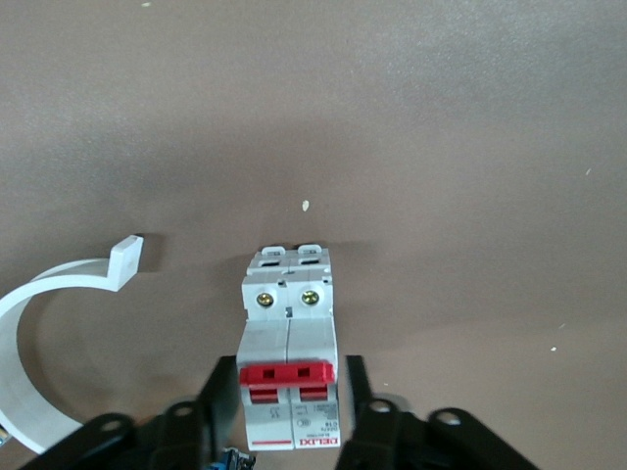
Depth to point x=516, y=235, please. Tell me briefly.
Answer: Point x=516, y=235 sits about 188 mm away.
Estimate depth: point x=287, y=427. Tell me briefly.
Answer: Estimated at 143 mm.
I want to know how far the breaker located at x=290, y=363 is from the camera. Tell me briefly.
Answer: 133 mm from the camera.
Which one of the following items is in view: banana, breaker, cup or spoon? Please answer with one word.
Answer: Breaker
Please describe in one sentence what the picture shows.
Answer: A white circuit breaker with a red switch lever stands between the black fingers of a gripper on a brownish surface, with a curved white object to the left.
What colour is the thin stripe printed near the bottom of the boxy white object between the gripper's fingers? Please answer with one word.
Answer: Red
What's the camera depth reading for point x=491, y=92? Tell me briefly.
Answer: 166 mm from the camera.
